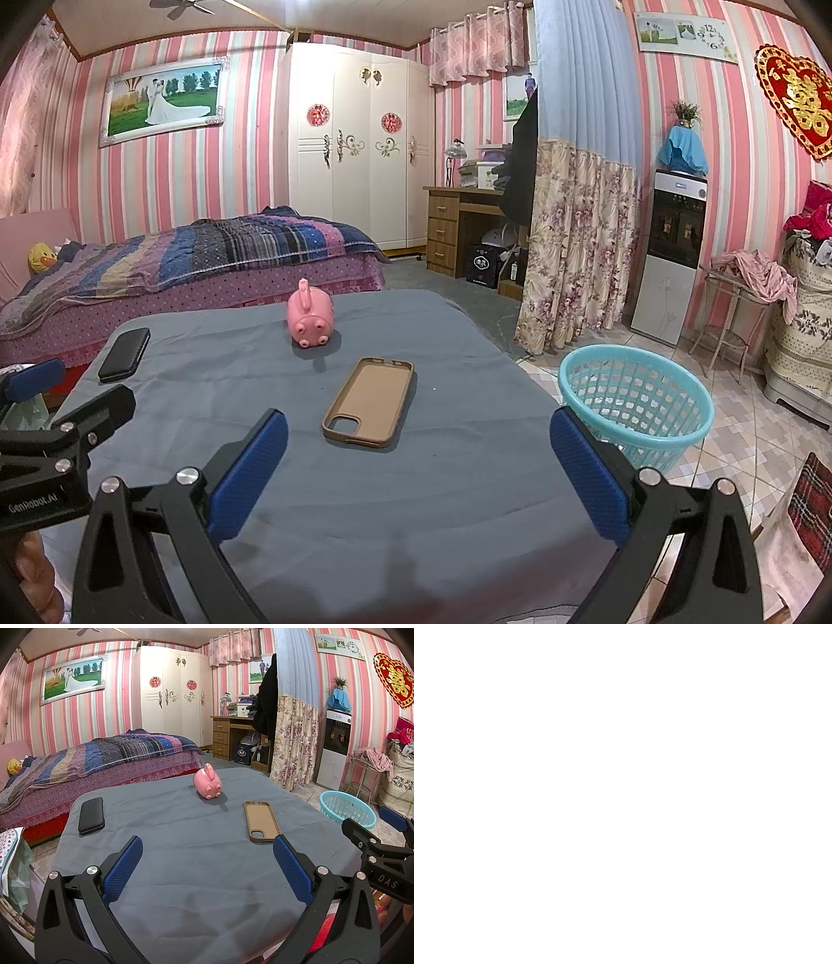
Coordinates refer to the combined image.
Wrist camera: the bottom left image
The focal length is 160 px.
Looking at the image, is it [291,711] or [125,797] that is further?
[291,711]

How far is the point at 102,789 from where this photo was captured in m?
0.50

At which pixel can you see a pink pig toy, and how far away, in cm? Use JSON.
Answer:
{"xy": [208, 786], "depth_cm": 44.4}

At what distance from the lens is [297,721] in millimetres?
1143

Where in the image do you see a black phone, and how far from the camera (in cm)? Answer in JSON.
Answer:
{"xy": [91, 811], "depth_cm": 36.6}

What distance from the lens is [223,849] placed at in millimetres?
295

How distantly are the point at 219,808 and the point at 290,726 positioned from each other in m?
1.11

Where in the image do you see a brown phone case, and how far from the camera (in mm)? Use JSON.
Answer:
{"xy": [262, 821], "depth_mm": 368}

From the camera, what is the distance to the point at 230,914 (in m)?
0.18

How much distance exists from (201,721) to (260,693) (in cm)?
164.5

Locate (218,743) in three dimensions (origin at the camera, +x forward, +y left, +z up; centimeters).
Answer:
(265.9, -18.9, 84.6)

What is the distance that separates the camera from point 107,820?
36.1cm

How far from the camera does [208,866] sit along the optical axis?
26.0 cm

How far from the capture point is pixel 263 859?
0.881ft

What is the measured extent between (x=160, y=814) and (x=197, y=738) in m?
2.92

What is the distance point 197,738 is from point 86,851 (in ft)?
10.13

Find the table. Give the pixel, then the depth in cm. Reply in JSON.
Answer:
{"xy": [181, 861], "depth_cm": 27.0}

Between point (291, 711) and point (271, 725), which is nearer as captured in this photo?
point (291, 711)

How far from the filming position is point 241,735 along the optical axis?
249.3 cm

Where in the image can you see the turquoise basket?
(347, 809)

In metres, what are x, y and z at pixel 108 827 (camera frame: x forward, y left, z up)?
(0.338, 0.244, -0.087)

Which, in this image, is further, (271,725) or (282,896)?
(271,725)
